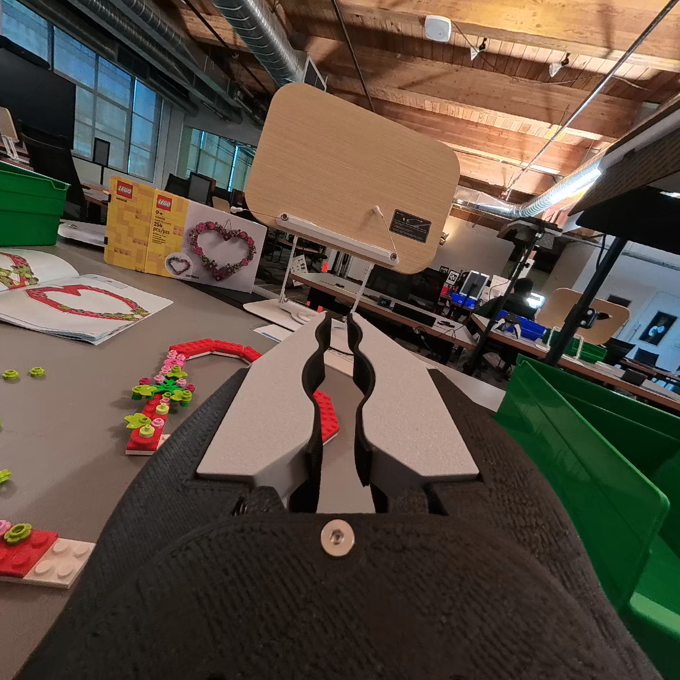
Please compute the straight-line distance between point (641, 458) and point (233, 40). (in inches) Approximately 251.5 inches
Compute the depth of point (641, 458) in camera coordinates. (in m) Approximately 0.352 meters
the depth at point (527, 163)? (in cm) Approximately 457.6 centimeters
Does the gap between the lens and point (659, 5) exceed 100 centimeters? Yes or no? Yes
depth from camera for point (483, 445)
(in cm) Approximately 7.0 centimeters
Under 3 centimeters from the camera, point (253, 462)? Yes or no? No
